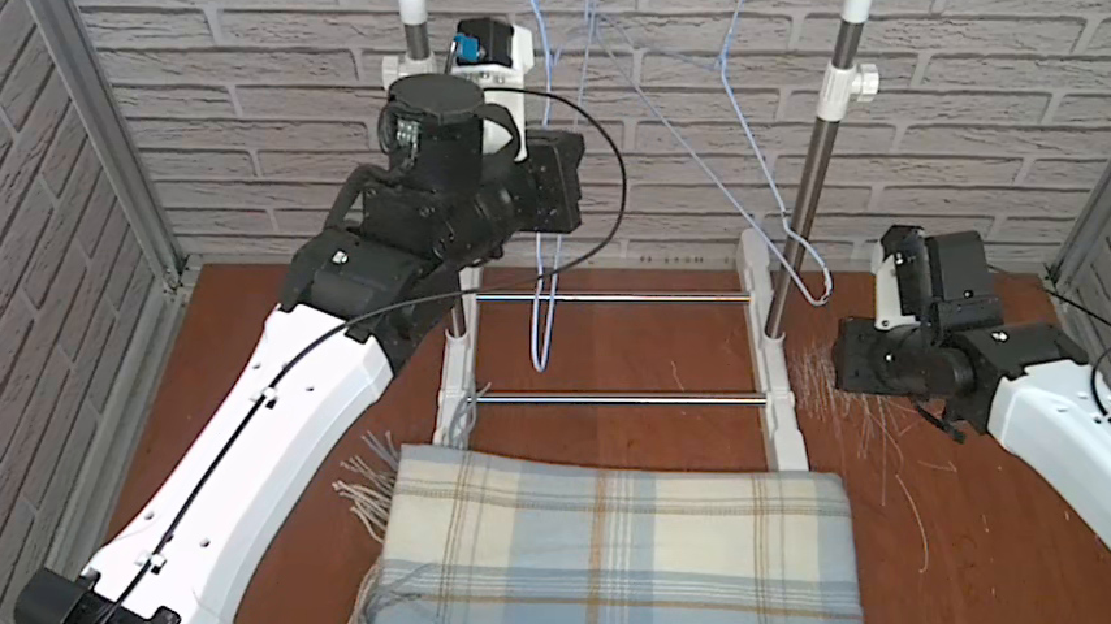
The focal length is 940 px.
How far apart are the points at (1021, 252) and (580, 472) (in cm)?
69.6
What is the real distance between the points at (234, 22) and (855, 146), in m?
0.717
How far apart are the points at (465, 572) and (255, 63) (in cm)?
60.3
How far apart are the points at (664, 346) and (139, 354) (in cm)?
66.0
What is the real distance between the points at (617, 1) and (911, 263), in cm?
45.7
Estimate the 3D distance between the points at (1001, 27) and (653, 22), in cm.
37.1
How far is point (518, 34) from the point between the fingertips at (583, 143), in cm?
12.2
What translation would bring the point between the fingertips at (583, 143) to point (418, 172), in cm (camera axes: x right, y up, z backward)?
-9.6, -6.2, 20.0
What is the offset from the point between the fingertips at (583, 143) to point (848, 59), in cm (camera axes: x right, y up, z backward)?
22.7, 8.8, -7.1
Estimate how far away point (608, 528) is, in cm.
94.4
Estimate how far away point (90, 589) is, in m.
0.445
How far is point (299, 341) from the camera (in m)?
0.510
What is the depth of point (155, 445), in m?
1.061
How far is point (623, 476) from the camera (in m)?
0.983
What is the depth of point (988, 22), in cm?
100.2
